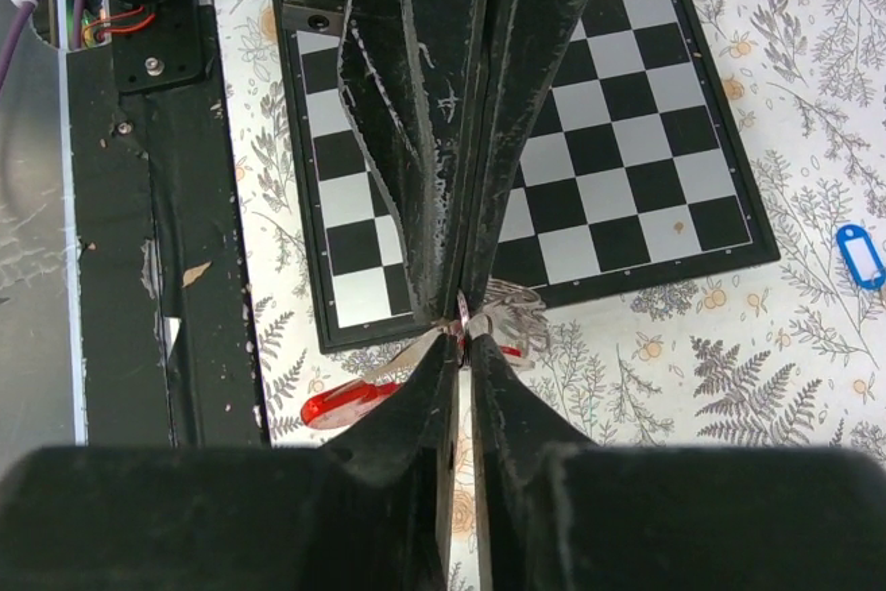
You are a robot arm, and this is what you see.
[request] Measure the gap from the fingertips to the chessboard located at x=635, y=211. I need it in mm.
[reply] 287
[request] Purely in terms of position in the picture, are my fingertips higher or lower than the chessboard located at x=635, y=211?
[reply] lower
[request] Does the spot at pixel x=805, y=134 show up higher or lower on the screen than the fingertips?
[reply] higher
